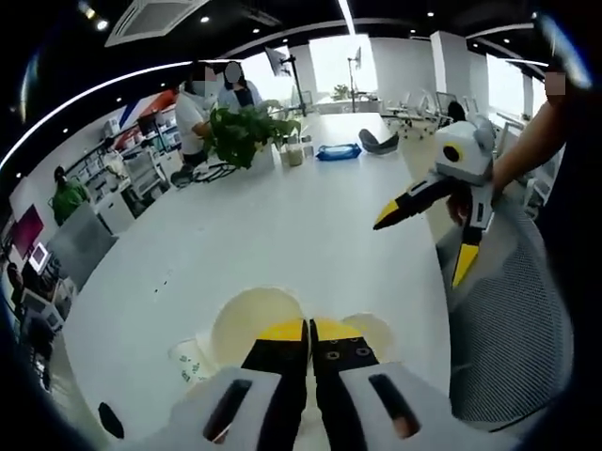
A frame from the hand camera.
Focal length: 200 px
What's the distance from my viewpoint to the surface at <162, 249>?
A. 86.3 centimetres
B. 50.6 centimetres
B. 50.6 centimetres
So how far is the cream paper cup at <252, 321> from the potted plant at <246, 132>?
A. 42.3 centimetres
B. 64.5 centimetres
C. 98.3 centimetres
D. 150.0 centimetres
B. 64.5 centimetres
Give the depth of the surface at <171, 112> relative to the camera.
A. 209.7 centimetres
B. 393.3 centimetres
B. 393.3 centimetres
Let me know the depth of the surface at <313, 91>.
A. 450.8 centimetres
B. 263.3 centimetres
A. 450.8 centimetres
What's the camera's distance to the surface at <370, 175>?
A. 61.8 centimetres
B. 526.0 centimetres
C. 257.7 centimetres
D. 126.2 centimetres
A. 61.8 centimetres
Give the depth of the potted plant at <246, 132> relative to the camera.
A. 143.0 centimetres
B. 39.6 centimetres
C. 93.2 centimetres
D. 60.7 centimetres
D. 60.7 centimetres
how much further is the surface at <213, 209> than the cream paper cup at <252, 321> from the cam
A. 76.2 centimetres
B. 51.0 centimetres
B. 51.0 centimetres
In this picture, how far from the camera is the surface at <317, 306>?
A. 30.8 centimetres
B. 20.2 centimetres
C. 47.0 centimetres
A. 30.8 centimetres
